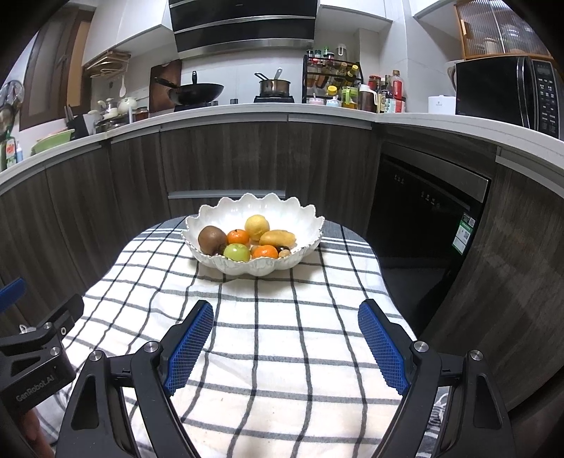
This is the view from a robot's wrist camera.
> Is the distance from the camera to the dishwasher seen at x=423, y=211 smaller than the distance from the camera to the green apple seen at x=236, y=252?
No
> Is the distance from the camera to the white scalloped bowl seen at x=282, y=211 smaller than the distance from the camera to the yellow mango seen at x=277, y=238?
No
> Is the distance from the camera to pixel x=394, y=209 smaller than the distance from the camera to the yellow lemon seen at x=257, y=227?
No
